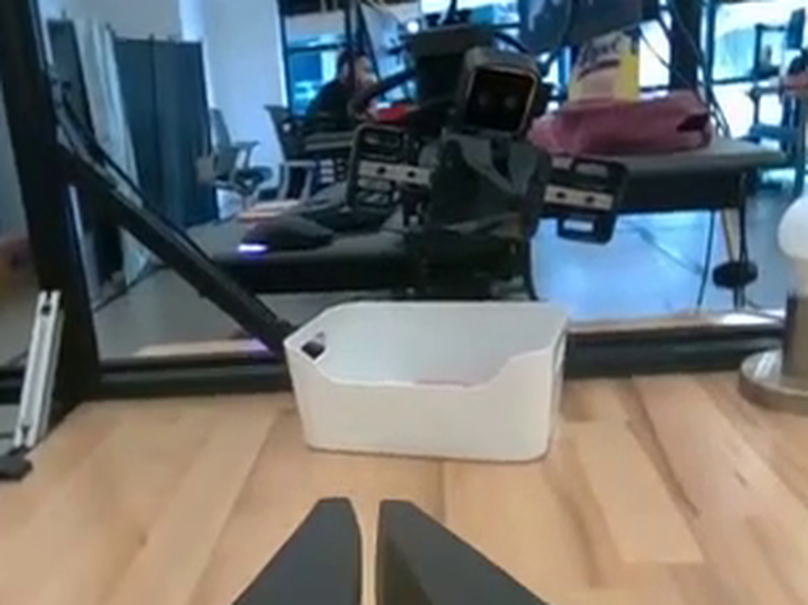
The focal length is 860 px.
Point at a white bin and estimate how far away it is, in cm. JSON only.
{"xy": [409, 361], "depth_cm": 72.2}
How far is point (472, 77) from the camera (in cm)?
56.8
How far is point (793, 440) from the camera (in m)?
0.57
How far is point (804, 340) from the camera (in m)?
0.63
